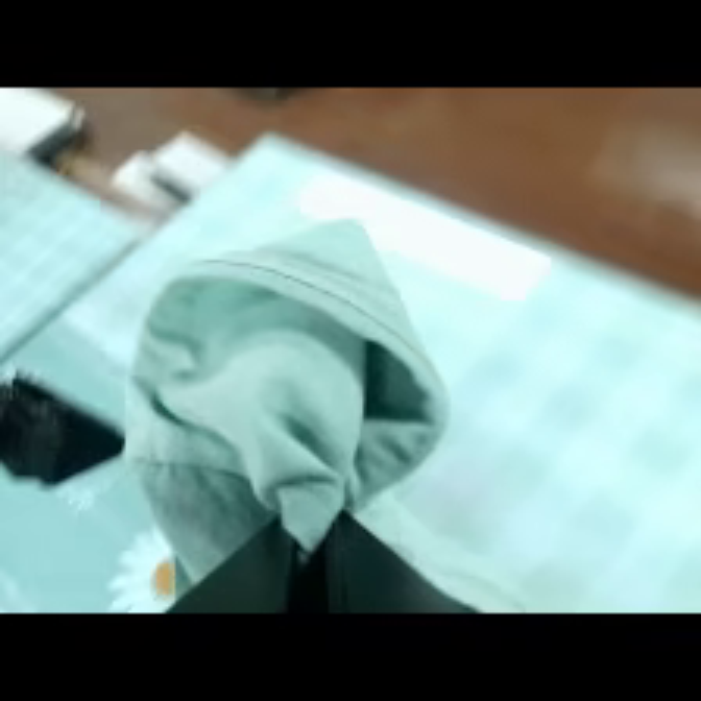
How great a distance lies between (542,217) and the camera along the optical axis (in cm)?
72.5

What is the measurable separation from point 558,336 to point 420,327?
12.7 cm

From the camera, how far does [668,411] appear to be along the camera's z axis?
58.3 cm

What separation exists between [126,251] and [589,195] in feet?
1.744

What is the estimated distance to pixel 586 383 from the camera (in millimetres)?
618

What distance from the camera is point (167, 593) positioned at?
0.625 metres

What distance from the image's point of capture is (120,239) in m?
0.886

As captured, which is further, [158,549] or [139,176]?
[139,176]

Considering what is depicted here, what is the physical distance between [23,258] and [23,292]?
64 millimetres

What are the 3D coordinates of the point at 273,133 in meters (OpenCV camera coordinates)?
(-0.039, -0.329, 0.920)

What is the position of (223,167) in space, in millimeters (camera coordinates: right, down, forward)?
(-103, -284, 917)

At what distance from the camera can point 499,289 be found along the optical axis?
0.696m

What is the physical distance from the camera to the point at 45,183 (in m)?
0.995

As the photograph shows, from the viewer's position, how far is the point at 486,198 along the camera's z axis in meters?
0.759

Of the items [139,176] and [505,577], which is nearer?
[505,577]

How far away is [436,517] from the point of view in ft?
1.944

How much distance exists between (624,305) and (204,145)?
0.573 metres

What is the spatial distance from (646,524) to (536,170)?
0.398 meters

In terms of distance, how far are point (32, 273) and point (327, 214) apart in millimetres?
378

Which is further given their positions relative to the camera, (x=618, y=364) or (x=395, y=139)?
(x=395, y=139)

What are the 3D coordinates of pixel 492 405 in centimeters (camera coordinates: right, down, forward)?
(16.6, 1.4, 63.2)
